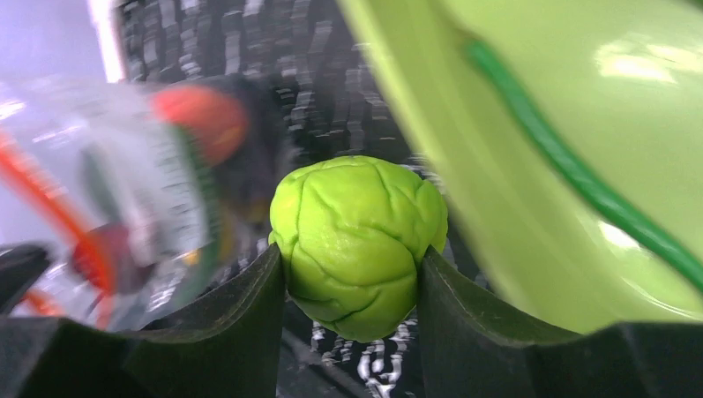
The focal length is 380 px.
Measured from the camera, pixel (376, 259) is 4.6 inches away.
Taking depth into account, the round green food at (359, 241) and pixel (237, 338) are 2.0 inches apart.
For pixel (525, 93) versus the round green food at (359, 241), the deeper object is pixel (525, 93).
Pixel (349, 78) has a depth from the camera of 12.4 inches.
From the viewpoint, pixel (541, 6) is farther than pixel (237, 338) by approximately 5.4 inches.
Seen from the camera, pixel (685, 18) lies at a depth of 6.9 inches.
A straight line from pixel (400, 364) to pixel (541, 6) would be 11.4 inches long.
